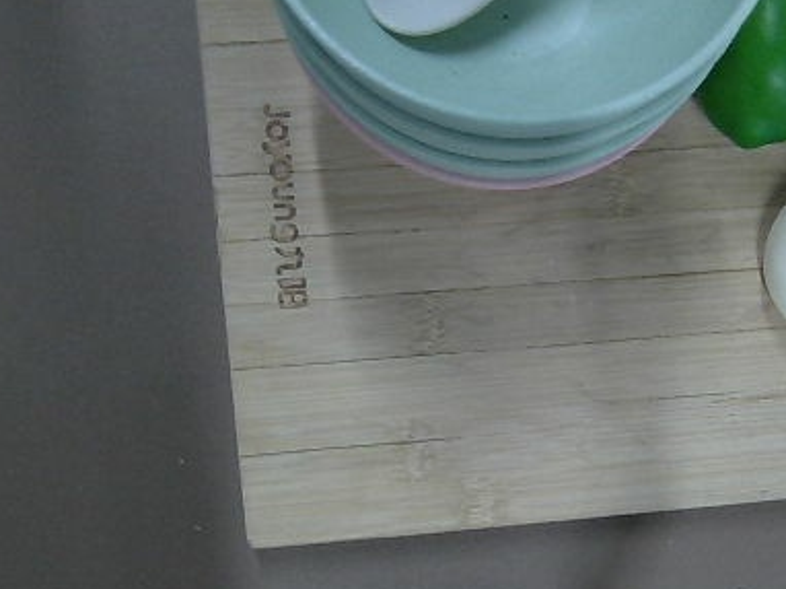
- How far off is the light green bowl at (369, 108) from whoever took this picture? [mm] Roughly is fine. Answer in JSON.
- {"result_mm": 243}
